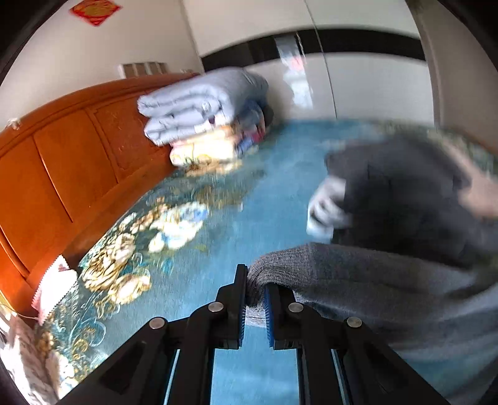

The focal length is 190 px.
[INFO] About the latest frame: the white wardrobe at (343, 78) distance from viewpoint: 44.2 in
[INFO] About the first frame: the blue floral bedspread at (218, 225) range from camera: 17.2 in
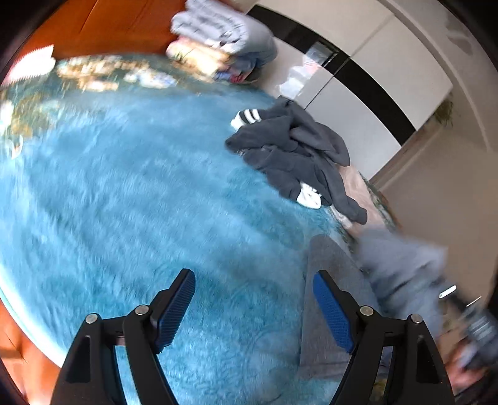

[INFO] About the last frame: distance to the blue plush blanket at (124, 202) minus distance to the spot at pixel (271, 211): -5.2 in
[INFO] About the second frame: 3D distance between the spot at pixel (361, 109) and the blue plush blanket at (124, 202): 80.8 in
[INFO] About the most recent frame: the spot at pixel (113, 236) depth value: 5.1 in
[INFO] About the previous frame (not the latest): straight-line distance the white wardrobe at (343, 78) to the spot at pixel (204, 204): 60.7 in
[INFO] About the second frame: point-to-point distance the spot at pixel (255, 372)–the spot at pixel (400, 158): 161.8 in
